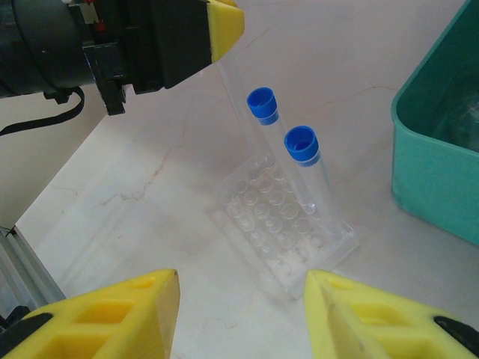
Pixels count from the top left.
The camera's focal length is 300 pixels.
Hit the teal tray at pixel (435,171) from its right side, as seen in the image: would it move toward the picture's middle?
Answer:
yes
If the robot grabbed at the view's centre and missed the teal tray at pixel (435,171), which way should the next attempt move, right or left?
Answer:
right
